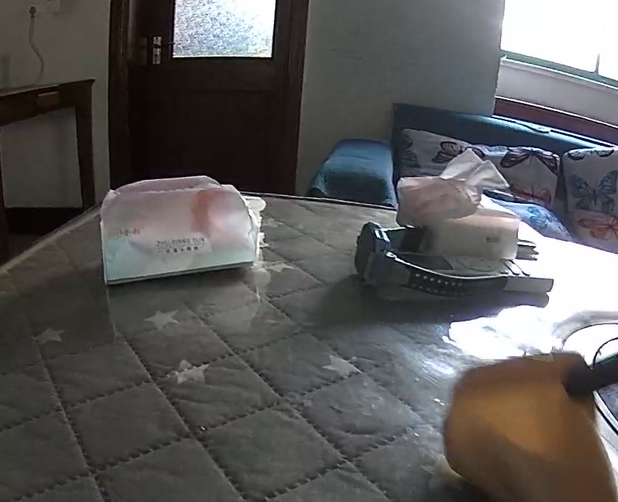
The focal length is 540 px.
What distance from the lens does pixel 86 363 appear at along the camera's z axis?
29.7 centimetres

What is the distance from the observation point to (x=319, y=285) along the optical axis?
42.3 centimetres

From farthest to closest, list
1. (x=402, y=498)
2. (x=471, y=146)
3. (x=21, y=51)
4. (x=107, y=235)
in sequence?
(x=21, y=51) → (x=471, y=146) → (x=107, y=235) → (x=402, y=498)

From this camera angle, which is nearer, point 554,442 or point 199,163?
point 554,442

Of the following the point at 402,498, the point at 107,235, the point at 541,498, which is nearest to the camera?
the point at 541,498

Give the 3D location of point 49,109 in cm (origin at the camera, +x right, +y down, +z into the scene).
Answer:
(-102.8, -62.0, 196.0)

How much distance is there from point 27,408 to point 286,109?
6.915ft

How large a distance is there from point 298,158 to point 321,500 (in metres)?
2.11

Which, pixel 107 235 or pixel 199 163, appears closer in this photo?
pixel 107 235

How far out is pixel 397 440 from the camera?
0.25 metres

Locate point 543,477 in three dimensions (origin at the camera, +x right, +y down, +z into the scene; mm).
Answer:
(94, 85, 184)

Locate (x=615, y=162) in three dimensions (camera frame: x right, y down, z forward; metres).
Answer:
(1.167, -0.405, 1.841)

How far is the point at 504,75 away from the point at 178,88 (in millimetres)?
1583

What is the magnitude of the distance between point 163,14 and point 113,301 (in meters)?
2.44

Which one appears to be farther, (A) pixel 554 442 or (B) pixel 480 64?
(B) pixel 480 64

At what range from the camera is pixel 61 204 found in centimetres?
247.9

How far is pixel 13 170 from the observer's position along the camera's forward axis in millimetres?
2441

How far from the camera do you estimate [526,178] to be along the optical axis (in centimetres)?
190.1

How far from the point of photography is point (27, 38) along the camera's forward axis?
2.26m

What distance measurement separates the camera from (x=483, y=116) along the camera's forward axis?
205.9 cm

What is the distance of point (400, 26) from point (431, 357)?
2013 mm

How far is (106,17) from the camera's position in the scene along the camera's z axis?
2.21m
